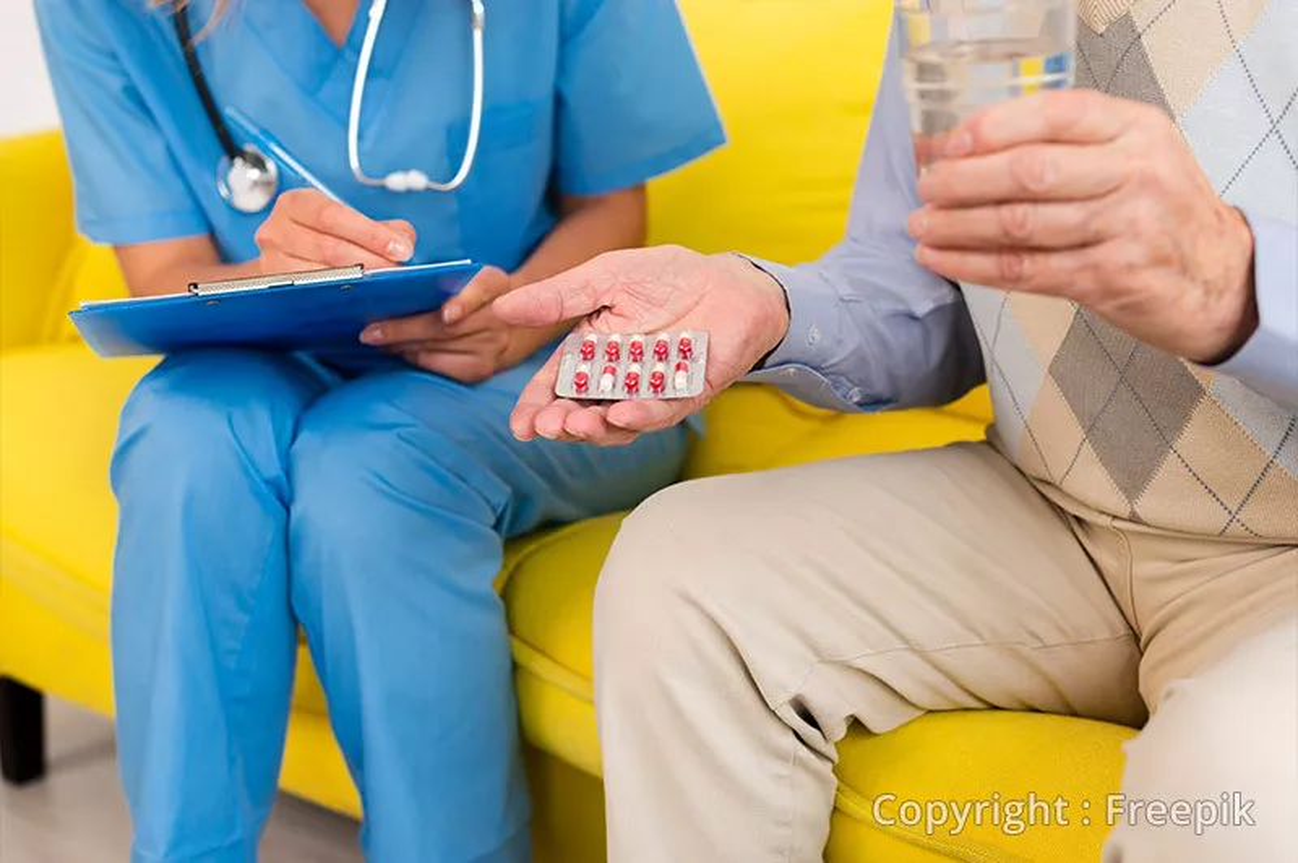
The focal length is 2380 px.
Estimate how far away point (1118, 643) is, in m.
1.434
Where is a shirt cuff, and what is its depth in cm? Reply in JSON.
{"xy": [808, 346], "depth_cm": 146.0}
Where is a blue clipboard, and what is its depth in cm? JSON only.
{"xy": [270, 310], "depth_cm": 154.3}
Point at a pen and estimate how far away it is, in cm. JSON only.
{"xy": [278, 151], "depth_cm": 173.8}
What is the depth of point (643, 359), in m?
1.391
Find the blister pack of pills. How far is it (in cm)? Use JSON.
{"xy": [631, 365], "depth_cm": 139.0}
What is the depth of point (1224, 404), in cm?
136.9
